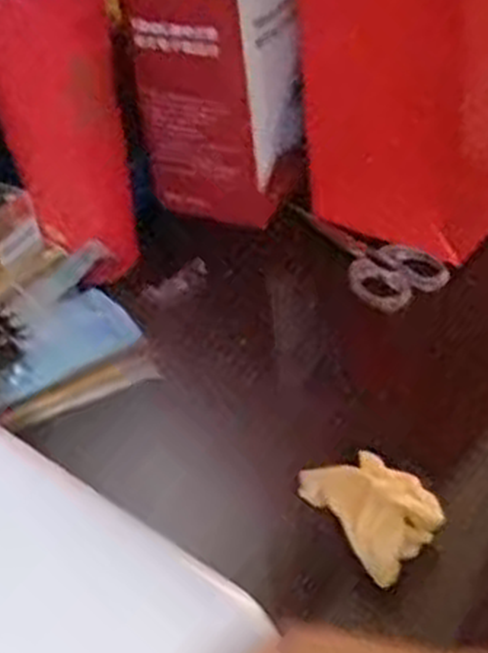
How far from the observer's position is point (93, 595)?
1.236 feet

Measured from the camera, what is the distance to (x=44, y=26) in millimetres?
640

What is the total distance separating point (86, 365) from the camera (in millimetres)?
605

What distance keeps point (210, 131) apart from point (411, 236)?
0.43 m

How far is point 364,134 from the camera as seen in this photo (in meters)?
1.09

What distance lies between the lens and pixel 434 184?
1.04 meters

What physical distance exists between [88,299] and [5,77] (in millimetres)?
157

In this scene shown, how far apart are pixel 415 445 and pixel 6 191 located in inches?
24.62

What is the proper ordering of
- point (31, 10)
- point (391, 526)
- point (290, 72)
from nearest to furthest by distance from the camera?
point (391, 526)
point (31, 10)
point (290, 72)

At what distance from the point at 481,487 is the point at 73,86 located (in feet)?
2.30

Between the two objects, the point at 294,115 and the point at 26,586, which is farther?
the point at 294,115

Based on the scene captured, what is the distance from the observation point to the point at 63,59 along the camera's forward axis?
0.65 m

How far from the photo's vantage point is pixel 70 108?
2.202 feet

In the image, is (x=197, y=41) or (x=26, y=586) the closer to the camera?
(x=26, y=586)

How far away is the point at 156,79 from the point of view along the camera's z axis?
27.79 inches

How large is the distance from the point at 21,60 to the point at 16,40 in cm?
1.4

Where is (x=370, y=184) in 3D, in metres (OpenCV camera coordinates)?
(0.145, -0.162, 1.106)

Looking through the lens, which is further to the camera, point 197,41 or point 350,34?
point 350,34

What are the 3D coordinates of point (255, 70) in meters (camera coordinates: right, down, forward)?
(0.008, -0.180, 0.684)

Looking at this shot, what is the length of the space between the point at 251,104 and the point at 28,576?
1.392 feet

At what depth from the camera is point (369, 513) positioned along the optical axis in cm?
49.2

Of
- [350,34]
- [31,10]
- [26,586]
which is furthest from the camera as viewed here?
[350,34]

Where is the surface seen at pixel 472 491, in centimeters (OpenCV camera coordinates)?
(27.0, 19.5, 112.7)
